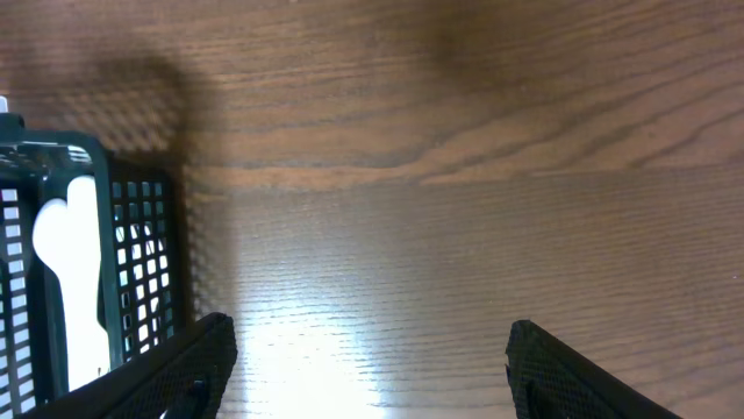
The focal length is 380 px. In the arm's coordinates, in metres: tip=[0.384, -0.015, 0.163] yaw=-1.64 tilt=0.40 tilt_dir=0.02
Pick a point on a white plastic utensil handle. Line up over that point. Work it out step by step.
White plastic utensil handle: at (65, 226)
Going straight down, the gripper lands at: (378, 251)
Error right in the picture ≈ -0.222 m
Error up in the picture ≈ 0.016 m
Picture right, in the arm's axes = (cos(yaw), sin(yaw)) = (cos(-1.64), sin(-1.64)) = (-0.069, -0.998)
Picture up, in the arm's axes = (-sin(yaw), cos(yaw)) = (0.998, -0.069)
Move = error right × picture right + error up × picture up = -0.222 × (-0.069, -0.998) + 0.016 × (0.998, -0.069) = (0.031, 0.220) m
Goal = tip + move = (0.384, -0.015) + (0.031, 0.220) = (0.415, 0.205) m
Distance to move = √(0.031² + 0.220²) = 0.222 m
Lined up before moving (within 0.02 m)? 0.222 ≥ 0.02, so no
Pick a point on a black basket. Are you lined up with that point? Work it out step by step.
Black basket: at (154, 304)
Going straight down, the gripper lands at: (378, 251)
Error right in the picture ≈ -0.139 m
Error up in the picture ≈ -0.030 m
Picture right, in the arm's axes = (cos(yaw), sin(yaw)) = (cos(-1.64), sin(-1.64)) = (-0.069, -0.998)
Picture up, in the arm's axes = (-sin(yaw), cos(yaw)) = (0.998, -0.069)
Move = error right × picture right + error up × picture up = -0.139 × (-0.069, -0.998) + (-0.030) × (0.998, -0.069) = (-0.020, 0.141) m
Goal = tip + move = (0.384, -0.015) + (-0.020, 0.141) = (0.364, 0.126) m
Distance to move = √((-0.020)² + 0.141²) = 0.142 m
Lined up (within 0.02 m)? 0.142 ≥ 0.02, so no
